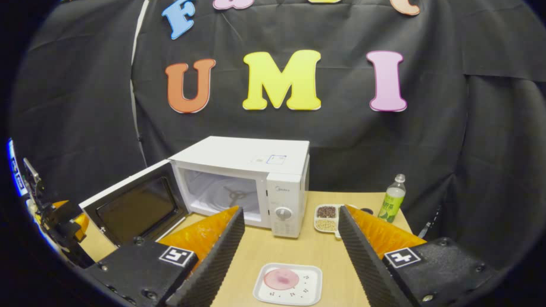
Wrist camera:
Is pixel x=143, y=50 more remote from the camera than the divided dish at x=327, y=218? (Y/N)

Y

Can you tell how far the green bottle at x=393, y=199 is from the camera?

473 mm

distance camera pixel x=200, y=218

627 mm

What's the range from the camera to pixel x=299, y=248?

492 mm

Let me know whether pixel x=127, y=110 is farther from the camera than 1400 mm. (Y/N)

N

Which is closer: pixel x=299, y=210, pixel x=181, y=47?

Pixel x=299, y=210

